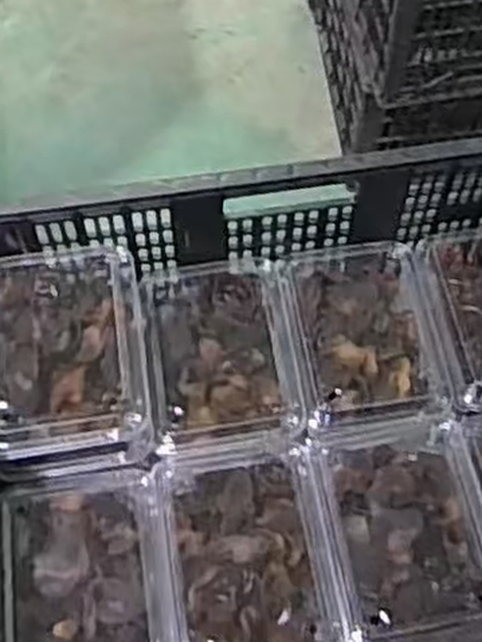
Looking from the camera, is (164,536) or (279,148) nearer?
(164,536)

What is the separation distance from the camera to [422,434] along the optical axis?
30.41 inches

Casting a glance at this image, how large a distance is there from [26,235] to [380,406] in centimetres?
32.9

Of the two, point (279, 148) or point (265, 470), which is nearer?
point (265, 470)

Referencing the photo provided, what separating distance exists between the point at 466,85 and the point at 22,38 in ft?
3.28

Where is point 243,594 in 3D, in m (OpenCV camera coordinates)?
(0.002, 0.203, 0.707)

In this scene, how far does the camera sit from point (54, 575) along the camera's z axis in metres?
0.70

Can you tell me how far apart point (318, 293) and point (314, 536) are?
0.698 ft

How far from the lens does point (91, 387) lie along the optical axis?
0.73 metres

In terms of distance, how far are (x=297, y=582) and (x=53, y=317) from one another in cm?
27.9

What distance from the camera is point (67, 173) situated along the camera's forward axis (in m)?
1.82

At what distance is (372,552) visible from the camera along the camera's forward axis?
710mm

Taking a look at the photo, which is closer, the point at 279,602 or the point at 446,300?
the point at 279,602

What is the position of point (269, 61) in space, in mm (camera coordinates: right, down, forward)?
(62, -570, 1984)

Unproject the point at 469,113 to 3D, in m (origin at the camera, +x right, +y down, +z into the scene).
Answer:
(0.411, -0.373, 1.629)

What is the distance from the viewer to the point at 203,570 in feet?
2.33

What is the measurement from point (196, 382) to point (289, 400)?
3.17 inches

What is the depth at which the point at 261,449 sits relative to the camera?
0.75 metres

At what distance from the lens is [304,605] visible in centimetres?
70.8

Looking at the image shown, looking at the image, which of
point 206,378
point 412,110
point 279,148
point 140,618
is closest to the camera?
point 140,618

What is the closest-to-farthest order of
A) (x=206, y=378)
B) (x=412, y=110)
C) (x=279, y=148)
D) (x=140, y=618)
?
(x=140, y=618)
(x=206, y=378)
(x=412, y=110)
(x=279, y=148)

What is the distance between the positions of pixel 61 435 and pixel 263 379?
17.7 centimetres

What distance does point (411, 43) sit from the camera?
4.450ft
